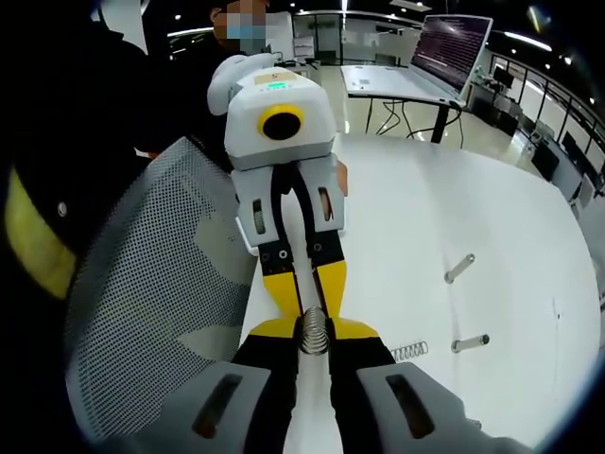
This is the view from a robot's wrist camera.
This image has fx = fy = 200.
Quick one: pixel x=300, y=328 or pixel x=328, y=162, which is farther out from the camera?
Pixel x=328, y=162.
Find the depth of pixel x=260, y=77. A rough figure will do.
9cm.
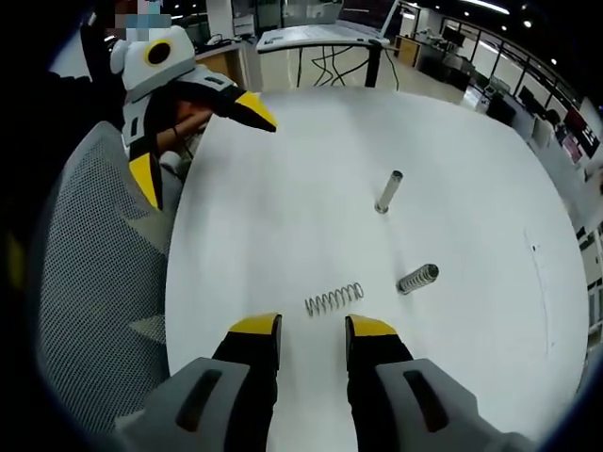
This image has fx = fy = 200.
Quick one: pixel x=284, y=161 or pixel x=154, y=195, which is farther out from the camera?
Pixel x=284, y=161.
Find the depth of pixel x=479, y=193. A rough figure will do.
24cm.
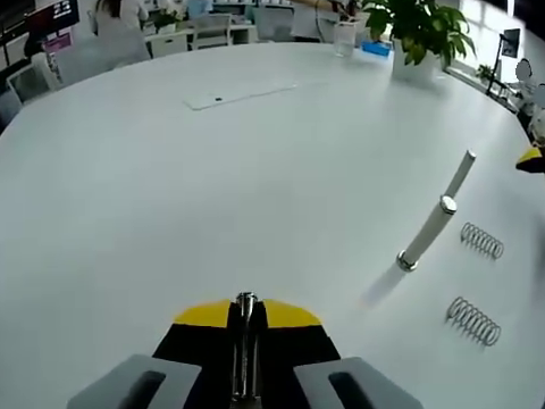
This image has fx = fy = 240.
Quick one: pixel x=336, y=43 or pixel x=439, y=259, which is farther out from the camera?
Pixel x=336, y=43.
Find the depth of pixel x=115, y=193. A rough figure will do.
18cm.
